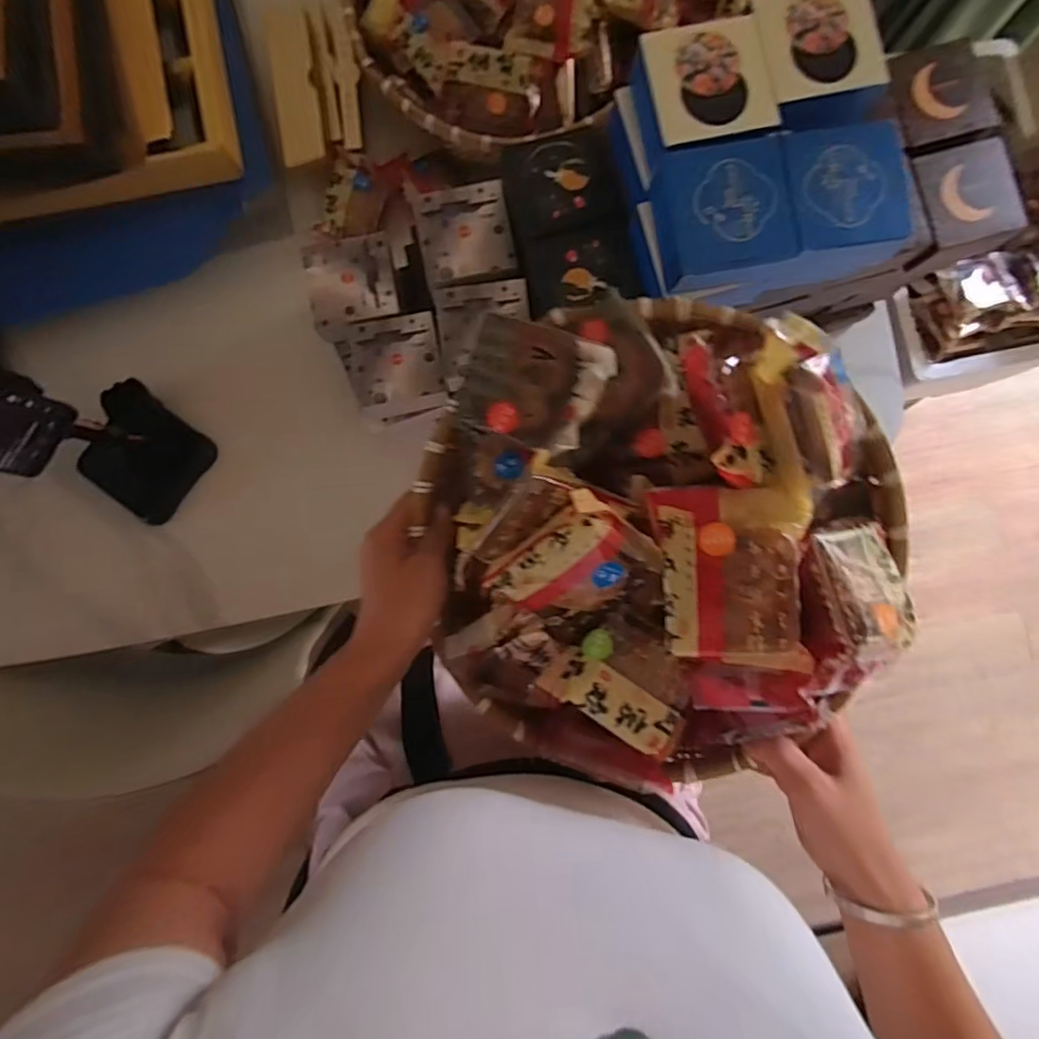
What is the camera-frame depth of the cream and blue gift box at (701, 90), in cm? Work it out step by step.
Edge pixels: (645, 99), (769, 74)
Real size parallel to the image plane ≈ 9.4 cm
Size in the image = sqrt((769 - 645)^2 + (99 - 74)^2) = 126 px
Focal length ≈ 610 px
Depth = focal length * real size / size in the image = 610 * 9.4 / 126 = 45.5 cm
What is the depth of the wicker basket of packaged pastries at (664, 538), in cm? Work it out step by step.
Edge pixels: (422, 507), (906, 507)
Real size parallel to the image plane ≈ 31.8 cm
Size in the image = 906 - 422 = 484 px
Depth = focal length * real size / size in the image = 610 * 31.8 / 484 = 40.1 cm
